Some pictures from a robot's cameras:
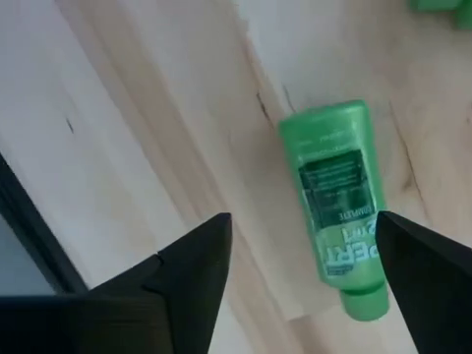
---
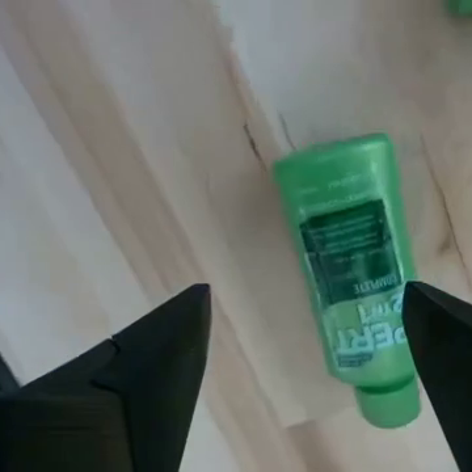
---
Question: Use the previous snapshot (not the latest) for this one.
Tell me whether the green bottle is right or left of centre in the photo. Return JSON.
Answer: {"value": "right"}

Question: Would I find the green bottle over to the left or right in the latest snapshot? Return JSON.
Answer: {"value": "right"}

